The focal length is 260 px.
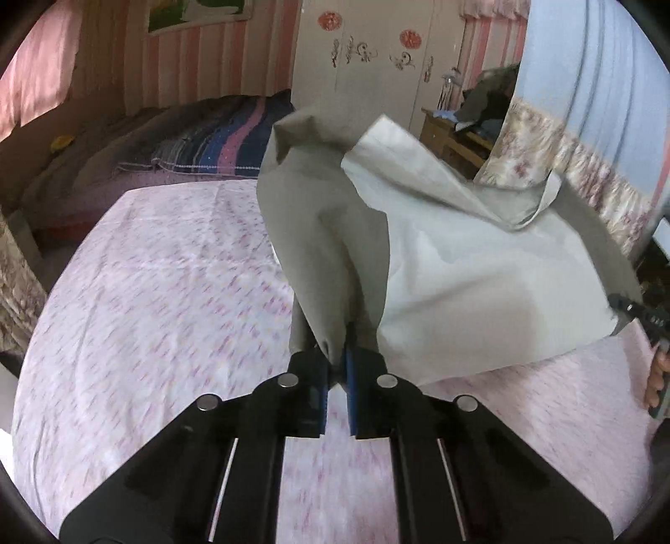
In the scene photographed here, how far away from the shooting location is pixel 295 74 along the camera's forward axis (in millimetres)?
1821

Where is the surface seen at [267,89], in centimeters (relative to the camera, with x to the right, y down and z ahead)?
(-75.2, -199.2, 231.3)

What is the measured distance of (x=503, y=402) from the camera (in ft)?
0.54

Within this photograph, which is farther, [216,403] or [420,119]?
[420,119]

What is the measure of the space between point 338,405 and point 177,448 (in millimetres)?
134

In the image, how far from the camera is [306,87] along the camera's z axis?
1.92 m

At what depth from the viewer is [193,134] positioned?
111.7 centimetres

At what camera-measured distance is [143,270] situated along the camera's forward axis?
0.705 feet

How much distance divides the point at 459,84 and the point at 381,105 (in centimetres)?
81.2

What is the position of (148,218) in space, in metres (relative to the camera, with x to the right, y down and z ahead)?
(-0.250, -0.067, 0.277)

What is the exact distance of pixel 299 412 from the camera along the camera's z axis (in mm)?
66

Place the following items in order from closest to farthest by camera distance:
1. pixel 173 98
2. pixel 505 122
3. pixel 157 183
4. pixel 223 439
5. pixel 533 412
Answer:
pixel 223 439 < pixel 533 412 < pixel 505 122 < pixel 157 183 < pixel 173 98

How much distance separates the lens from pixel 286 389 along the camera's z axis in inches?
2.76

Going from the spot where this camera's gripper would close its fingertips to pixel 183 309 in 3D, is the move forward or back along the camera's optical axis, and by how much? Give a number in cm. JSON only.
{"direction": "forward", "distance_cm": 6.4}

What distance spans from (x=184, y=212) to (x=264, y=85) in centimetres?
284.8

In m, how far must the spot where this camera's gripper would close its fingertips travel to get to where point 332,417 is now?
0.07

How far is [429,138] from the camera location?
1729 mm

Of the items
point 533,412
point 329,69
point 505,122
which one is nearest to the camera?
point 533,412

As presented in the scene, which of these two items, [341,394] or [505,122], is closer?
[341,394]

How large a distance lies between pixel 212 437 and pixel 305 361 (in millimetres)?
43

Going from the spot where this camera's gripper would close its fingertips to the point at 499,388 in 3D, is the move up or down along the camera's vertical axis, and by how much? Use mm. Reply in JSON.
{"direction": "down", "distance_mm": 70}

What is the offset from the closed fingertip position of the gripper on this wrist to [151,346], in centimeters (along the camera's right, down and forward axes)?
(-14.8, 2.8, 3.2)

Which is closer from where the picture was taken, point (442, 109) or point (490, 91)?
point (490, 91)

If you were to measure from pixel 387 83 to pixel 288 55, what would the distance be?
1.14 meters

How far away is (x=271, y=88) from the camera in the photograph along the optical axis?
2.32 meters

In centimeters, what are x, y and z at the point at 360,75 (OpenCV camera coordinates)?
(23.3, -175.7, 188.3)

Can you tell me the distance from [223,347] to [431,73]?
9.143 ft
